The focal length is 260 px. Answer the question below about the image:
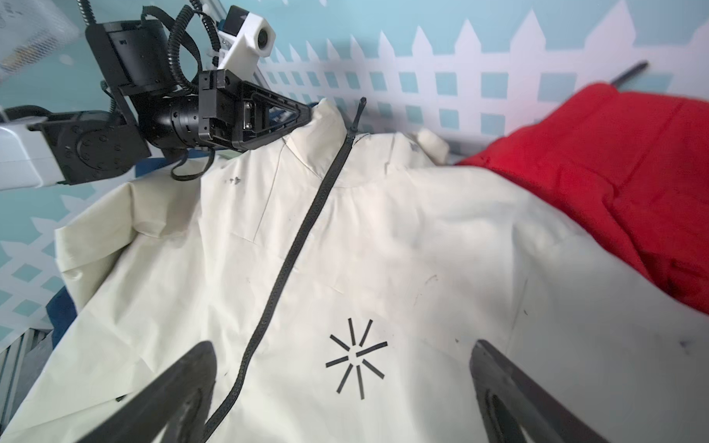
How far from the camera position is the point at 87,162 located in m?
0.254

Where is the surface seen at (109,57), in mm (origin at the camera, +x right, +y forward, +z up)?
(-241, 240, 151)

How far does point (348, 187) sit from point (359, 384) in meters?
0.173

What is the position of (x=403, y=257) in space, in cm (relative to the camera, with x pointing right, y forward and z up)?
(4.1, 22.1, -2.8)

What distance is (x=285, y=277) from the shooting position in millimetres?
274

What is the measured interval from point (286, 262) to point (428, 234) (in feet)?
0.495

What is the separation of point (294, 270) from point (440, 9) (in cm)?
32.1

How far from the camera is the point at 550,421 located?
0.211 ft

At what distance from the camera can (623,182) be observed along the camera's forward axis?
213 millimetres

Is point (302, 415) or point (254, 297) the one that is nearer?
point (302, 415)

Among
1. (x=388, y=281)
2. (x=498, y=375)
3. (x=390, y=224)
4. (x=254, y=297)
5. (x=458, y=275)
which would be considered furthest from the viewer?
(x=254, y=297)

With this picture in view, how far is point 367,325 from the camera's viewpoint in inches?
8.37

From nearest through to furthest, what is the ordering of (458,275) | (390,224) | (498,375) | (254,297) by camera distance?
(498,375), (458,275), (390,224), (254,297)

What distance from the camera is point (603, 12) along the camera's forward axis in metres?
0.222

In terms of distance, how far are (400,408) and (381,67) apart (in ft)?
1.365

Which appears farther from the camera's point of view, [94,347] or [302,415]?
[94,347]

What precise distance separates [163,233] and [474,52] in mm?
433

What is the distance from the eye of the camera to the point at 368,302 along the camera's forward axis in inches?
8.72

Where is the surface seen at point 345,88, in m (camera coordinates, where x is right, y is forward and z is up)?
(-0.017, 0.498, 0.240)

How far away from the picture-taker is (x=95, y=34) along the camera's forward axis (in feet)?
0.751

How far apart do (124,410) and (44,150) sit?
12.22 inches

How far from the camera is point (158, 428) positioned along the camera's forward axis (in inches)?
2.68
